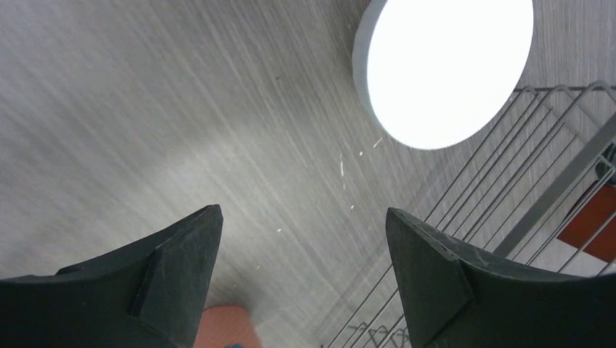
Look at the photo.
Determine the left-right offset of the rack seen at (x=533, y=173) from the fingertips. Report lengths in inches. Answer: right 10.5 in
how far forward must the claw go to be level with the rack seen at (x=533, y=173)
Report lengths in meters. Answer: 0.150 m
